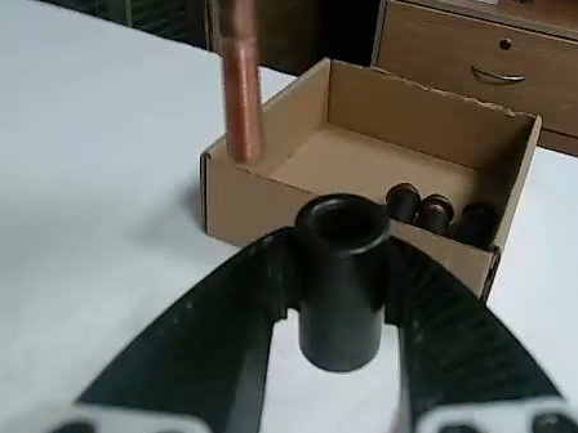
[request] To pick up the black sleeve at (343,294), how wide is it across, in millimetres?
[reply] Somewhere near 18 mm.
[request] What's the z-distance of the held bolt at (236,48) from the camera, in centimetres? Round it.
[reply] I'd estimate 15 cm.
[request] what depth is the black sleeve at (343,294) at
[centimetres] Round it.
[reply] 12 cm, roughly.
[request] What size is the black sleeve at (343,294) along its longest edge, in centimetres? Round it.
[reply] About 4 cm, I think.
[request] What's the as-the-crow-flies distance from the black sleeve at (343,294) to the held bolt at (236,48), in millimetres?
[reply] About 67 mm apart.
